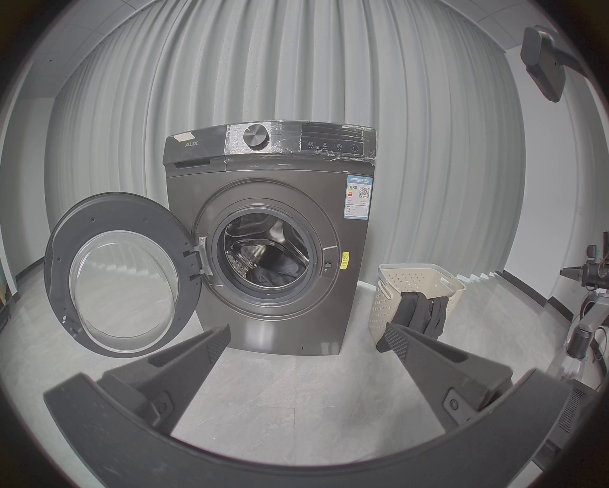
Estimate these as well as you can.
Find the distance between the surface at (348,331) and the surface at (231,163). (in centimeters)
88.1
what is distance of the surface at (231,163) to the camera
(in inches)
14.8
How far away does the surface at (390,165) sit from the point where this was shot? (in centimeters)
88.3
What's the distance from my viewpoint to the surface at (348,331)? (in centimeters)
78.3
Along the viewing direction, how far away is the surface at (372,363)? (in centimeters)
59.4
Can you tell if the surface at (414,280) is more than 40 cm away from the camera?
Yes.
